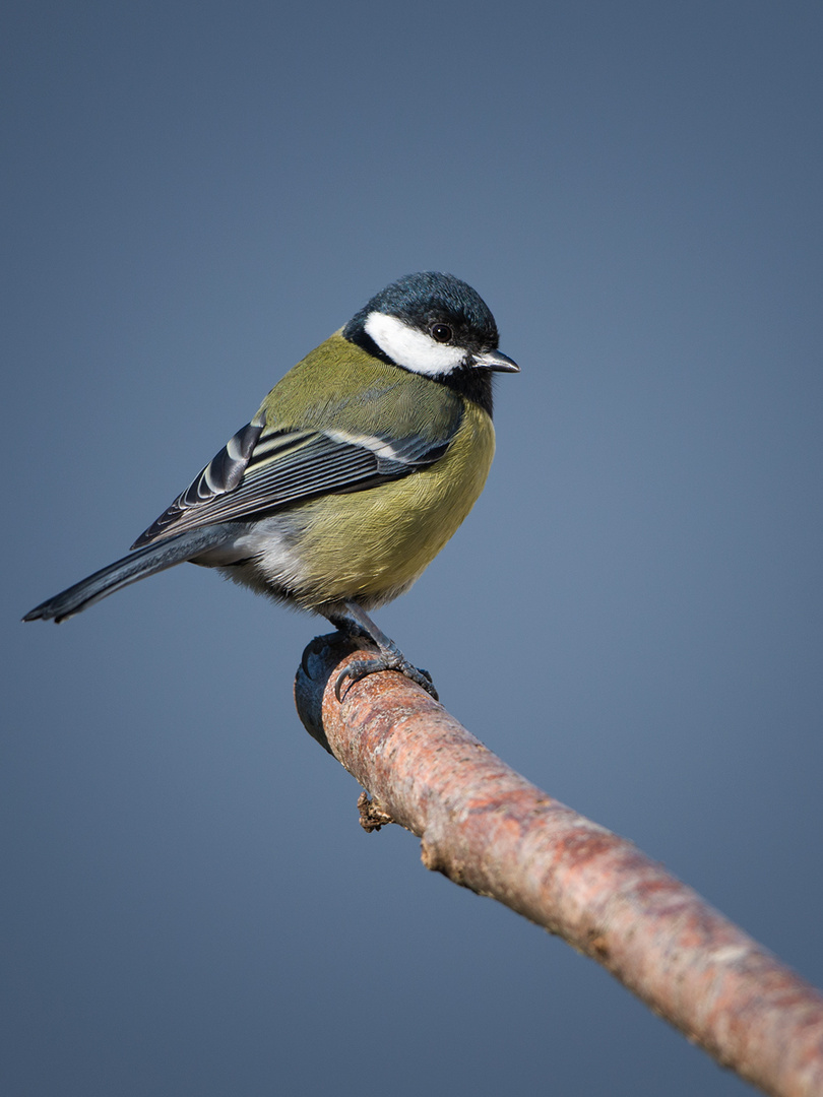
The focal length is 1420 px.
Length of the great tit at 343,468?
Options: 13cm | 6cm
13cm
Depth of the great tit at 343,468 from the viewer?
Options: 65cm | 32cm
32cm
